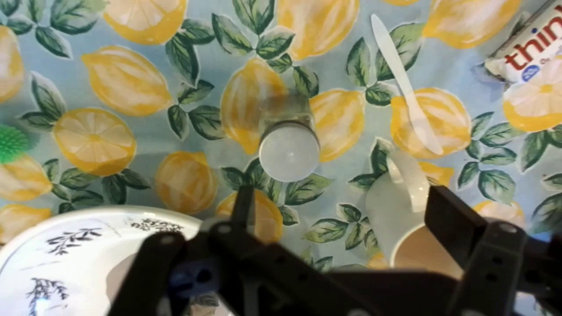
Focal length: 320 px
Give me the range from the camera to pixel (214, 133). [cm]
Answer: 32.7 cm
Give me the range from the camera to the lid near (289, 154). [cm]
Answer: 22.3 cm
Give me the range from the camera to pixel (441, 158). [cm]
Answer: 33.8 cm
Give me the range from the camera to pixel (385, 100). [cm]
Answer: 31.3 cm
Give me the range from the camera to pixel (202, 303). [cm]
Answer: 40.5 cm
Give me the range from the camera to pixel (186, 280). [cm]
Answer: 11.1 cm
